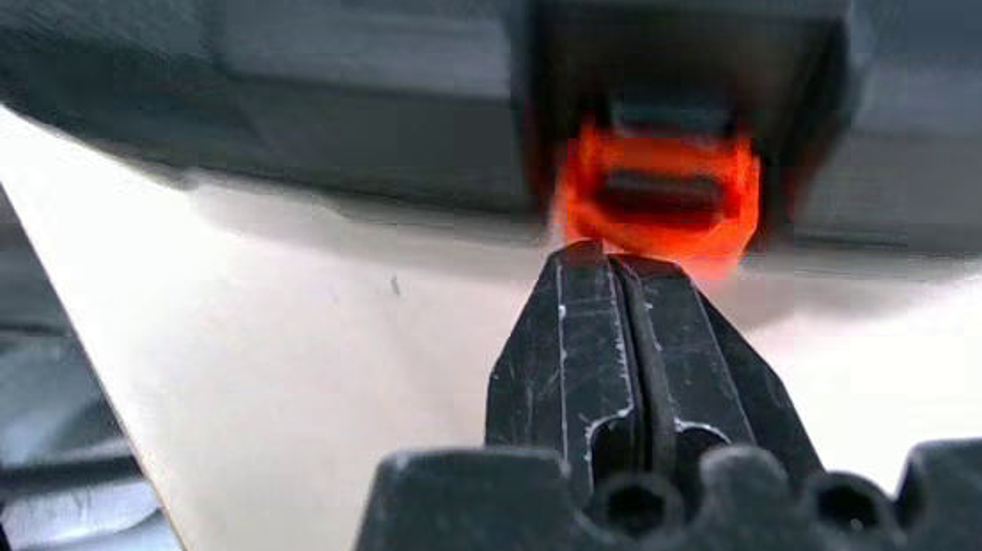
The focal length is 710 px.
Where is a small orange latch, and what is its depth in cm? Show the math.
Pixel: (702, 229)
Endpoints: (558, 189), (757, 208)
Size in pixels = sqrt((757 - 558)^2 + (208 - 189)^2) = 200 px
Physical size: about 2.8 cm
Distance = focal length * physical size / size in pixels = 710 * 2.8 / 200 = 9.9 cm
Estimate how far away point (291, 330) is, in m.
0.133
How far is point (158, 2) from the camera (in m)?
0.082
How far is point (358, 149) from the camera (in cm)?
9.2
